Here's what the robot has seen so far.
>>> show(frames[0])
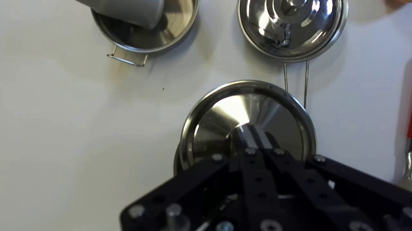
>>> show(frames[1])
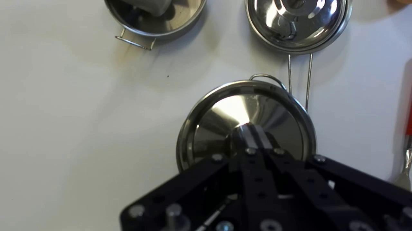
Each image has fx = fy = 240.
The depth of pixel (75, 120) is 248 mm.
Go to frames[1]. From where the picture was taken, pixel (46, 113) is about 249 mm away.
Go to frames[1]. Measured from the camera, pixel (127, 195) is 246 mm away.
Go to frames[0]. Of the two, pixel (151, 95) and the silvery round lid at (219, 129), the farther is pixel (151, 95).
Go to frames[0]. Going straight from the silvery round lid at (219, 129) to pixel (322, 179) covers 92 mm.
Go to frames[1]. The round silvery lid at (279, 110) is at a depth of 183 mm.
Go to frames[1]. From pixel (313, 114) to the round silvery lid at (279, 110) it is 79 mm.
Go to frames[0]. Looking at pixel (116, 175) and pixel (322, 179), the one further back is pixel (116, 175).
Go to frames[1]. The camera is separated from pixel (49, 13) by 251 mm.
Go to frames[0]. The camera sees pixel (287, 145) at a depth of 183 mm.
